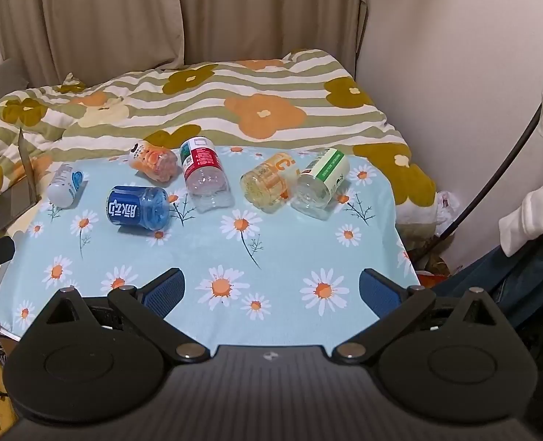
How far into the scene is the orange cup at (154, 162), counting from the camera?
0.421 m
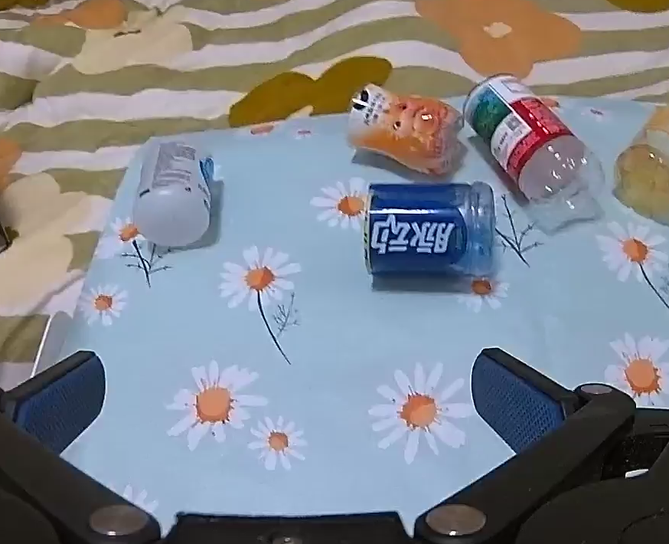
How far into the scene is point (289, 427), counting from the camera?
0.349 m
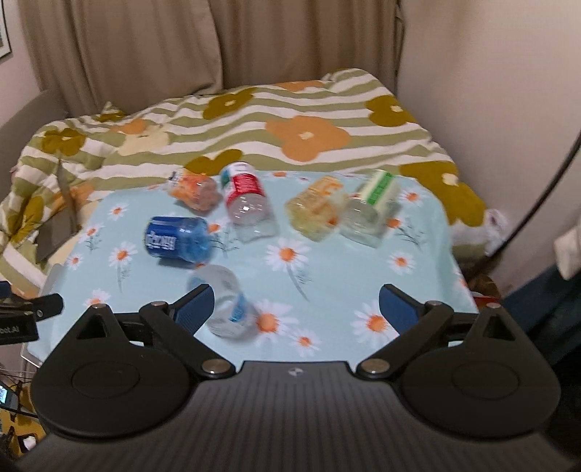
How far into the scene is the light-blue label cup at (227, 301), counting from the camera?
0.272 m
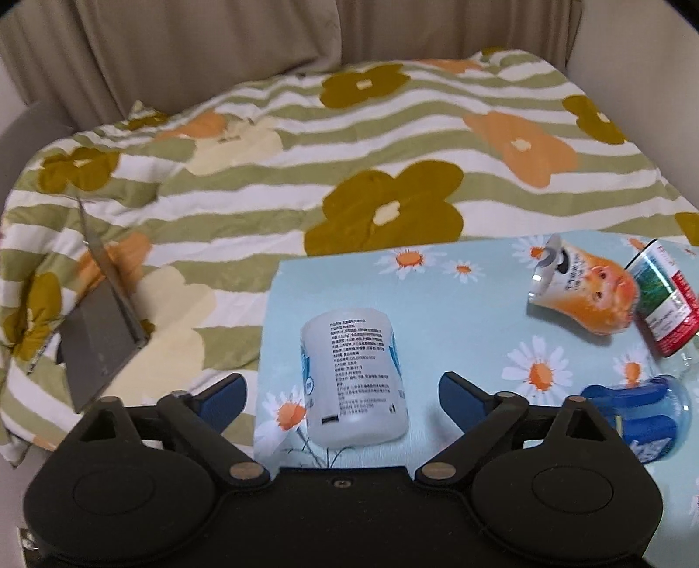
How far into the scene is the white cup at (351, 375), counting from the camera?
0.171 m
